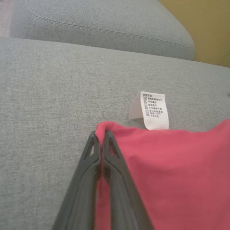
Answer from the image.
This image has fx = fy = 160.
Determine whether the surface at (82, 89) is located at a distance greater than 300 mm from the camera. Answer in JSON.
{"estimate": false}

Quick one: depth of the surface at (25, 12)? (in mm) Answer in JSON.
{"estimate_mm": 337}

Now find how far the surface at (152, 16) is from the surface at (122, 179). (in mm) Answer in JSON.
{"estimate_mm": 538}

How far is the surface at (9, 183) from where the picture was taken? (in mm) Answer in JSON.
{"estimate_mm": 91}

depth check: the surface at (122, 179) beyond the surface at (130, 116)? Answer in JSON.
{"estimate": false}

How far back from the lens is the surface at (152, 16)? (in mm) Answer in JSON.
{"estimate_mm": 484}

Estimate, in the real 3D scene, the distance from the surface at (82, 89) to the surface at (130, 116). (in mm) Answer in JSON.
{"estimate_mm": 58}

